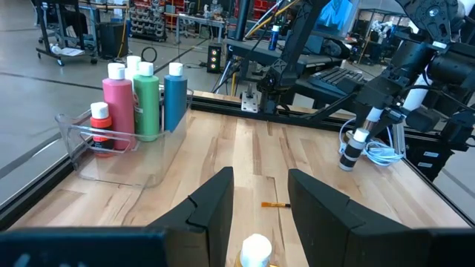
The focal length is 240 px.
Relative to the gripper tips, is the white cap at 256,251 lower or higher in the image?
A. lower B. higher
A. lower
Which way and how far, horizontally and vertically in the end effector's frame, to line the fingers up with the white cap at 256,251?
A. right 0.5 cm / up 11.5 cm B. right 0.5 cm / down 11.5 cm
B. right 0.5 cm / down 11.5 cm
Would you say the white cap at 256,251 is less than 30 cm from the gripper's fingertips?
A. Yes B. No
A. Yes
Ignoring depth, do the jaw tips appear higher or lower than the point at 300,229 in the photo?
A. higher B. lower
A. higher
